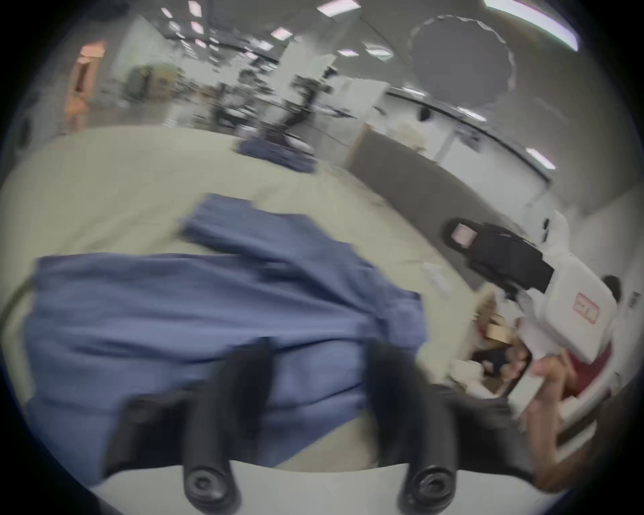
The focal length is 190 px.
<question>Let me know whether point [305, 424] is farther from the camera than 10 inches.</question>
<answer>no</answer>
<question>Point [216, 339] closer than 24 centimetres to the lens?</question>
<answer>yes</answer>
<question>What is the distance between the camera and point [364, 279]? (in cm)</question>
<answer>approx. 31.7 centimetres</answer>
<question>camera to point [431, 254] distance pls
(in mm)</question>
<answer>approx. 747 millimetres</answer>
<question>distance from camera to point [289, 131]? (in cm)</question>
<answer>approx. 231.0 centimetres</answer>
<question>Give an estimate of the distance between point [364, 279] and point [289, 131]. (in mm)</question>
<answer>approx. 2773 millimetres</answer>
